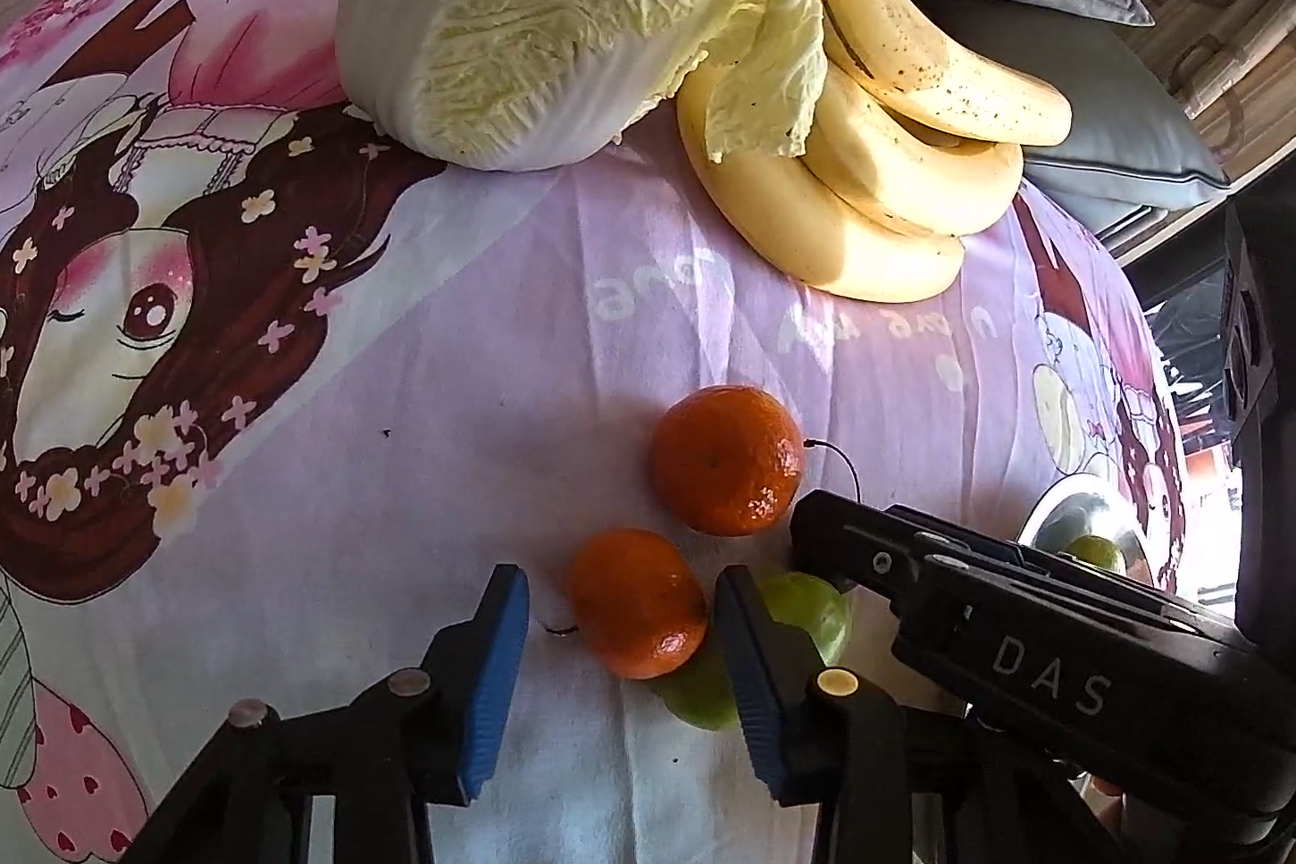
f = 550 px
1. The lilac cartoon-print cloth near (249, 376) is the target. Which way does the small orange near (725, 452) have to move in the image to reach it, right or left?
left
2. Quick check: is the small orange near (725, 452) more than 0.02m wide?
yes
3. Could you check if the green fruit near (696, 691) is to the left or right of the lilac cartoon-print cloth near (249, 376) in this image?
right
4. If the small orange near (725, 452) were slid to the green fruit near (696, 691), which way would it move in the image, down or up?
down
